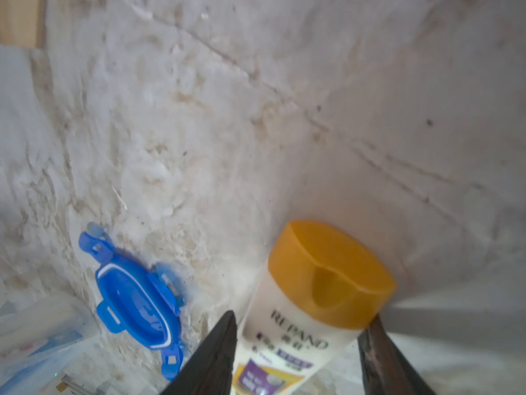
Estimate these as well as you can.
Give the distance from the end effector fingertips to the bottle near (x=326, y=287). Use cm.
3.6 centimeters
